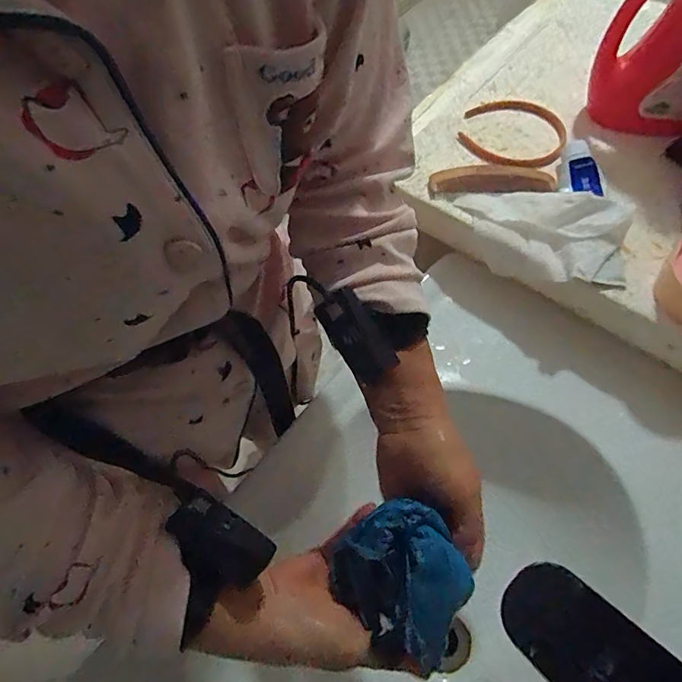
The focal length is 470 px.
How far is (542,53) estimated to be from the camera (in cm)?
72.9

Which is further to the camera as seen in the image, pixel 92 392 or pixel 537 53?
pixel 537 53

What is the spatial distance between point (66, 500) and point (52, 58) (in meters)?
0.24

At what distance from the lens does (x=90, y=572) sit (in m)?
0.28

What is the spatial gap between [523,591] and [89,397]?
0.30m

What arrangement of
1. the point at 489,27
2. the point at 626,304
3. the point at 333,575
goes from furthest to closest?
the point at 489,27
the point at 626,304
the point at 333,575

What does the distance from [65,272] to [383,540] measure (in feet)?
0.84

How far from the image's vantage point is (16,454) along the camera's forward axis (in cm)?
27.7

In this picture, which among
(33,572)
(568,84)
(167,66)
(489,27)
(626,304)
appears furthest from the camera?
(489,27)

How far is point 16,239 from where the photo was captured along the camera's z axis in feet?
0.59

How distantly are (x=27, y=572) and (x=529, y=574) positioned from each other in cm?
28.0

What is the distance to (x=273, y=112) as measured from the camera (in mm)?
235

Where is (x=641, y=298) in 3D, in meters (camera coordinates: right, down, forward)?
(0.321, -0.045, 0.498)

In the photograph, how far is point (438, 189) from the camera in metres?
0.58

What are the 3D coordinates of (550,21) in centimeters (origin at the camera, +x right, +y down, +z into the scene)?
(34.2, -52.1, 76.0)

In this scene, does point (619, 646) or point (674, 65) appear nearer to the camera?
point (619, 646)

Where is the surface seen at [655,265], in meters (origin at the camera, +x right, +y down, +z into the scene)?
(0.343, -0.083, 0.508)

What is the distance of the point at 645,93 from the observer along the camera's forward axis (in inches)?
23.38

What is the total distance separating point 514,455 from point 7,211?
539 mm

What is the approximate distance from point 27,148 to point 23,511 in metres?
0.21

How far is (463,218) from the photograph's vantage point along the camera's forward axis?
0.56m

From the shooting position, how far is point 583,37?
0.75 m

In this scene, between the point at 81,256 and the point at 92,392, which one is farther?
the point at 92,392
